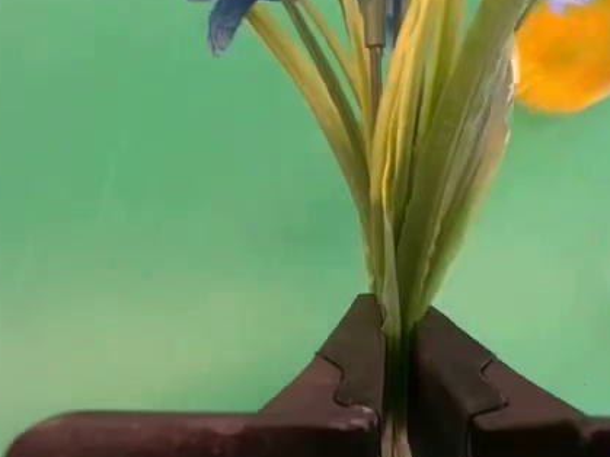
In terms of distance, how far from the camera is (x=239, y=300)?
215 mm

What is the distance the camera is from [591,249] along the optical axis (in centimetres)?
22.8

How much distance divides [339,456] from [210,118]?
0.227 metres

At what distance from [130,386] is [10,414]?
0.156 ft

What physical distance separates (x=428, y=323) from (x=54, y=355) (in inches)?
7.08

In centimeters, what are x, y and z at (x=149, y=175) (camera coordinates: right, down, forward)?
(-7.5, -2.6, 23.2)

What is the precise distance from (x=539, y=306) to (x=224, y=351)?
14.8 centimetres

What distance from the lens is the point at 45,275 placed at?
0.705 feet

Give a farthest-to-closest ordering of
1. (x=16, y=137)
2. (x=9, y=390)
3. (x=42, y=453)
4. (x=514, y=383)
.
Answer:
(x=16, y=137) > (x=9, y=390) > (x=514, y=383) > (x=42, y=453)

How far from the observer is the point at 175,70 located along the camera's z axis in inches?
9.92

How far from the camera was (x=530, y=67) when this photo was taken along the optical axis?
8.98 inches

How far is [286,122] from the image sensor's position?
0.245m

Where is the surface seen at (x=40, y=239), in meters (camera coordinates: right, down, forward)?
(-0.120, 0.005, 0.220)

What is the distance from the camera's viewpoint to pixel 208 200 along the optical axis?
22.9cm

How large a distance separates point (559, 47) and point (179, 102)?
0.613 feet

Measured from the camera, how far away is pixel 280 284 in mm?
217

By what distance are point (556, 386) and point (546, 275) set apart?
0.169 feet

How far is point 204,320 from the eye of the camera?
0.211 meters

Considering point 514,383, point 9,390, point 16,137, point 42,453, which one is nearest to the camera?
point 42,453

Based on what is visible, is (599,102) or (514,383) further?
(599,102)

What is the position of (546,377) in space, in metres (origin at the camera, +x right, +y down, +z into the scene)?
(0.110, 0.068, 0.208)

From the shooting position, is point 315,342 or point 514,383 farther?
point 315,342

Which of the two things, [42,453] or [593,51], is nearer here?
[42,453]
